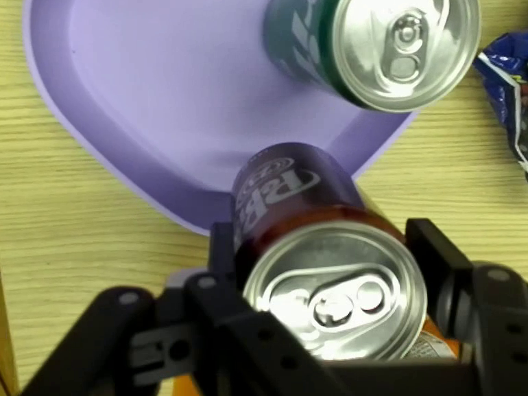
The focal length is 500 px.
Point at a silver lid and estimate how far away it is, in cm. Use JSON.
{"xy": [336, 278], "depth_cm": 13.4}
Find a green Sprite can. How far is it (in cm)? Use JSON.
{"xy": [372, 20], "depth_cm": 16.7}
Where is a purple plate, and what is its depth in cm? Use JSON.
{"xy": [165, 91], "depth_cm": 27.0}
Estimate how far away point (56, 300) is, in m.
0.304
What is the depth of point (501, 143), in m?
0.306
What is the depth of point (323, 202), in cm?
14.3
